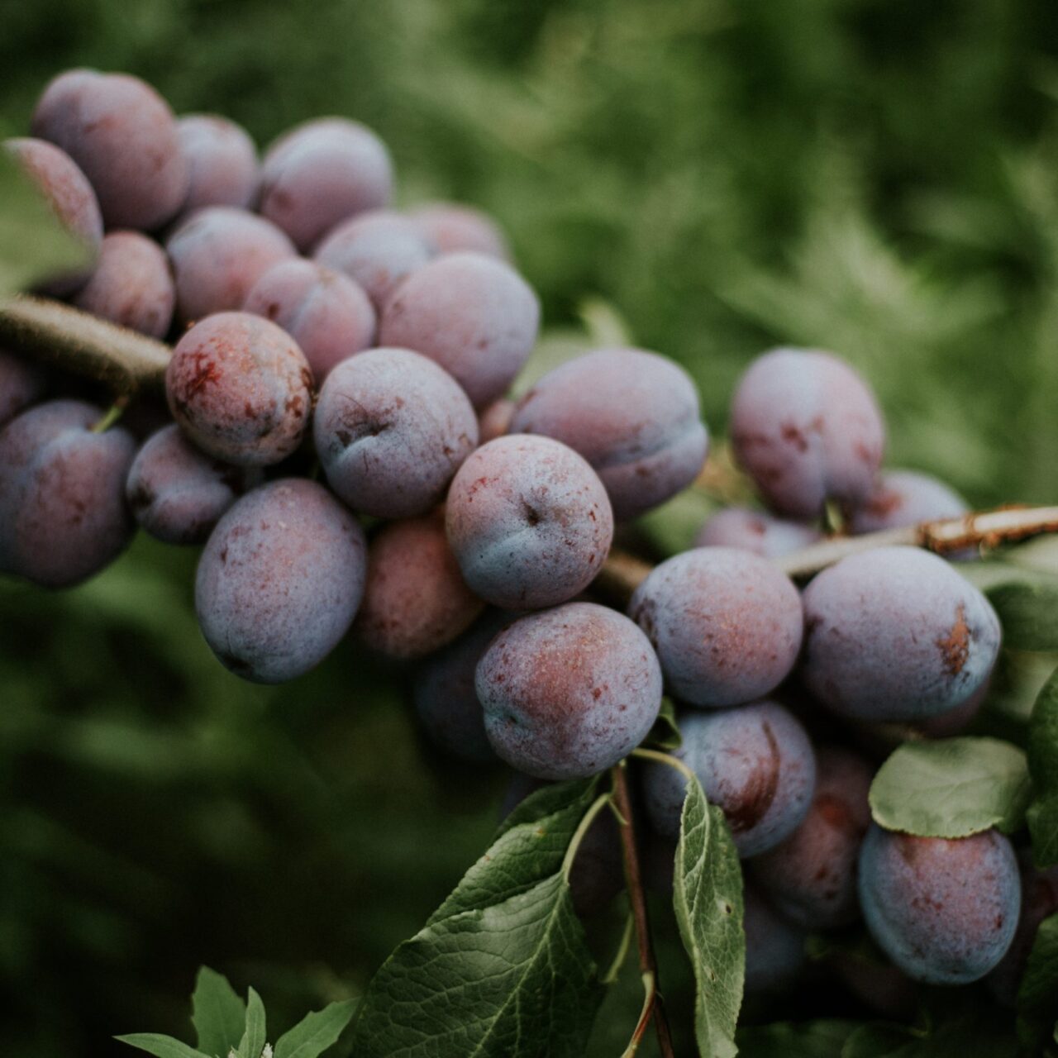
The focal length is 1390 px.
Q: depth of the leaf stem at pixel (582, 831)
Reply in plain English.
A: Roughly 285 mm from the viewpoint.
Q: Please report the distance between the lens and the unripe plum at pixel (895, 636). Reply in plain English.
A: That's 282 mm.
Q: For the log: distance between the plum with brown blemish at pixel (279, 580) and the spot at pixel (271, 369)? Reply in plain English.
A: Just about 42 mm.
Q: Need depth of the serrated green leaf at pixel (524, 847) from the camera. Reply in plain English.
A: About 279 mm.
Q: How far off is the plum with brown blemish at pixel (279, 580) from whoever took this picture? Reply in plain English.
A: Depth: 274 mm.
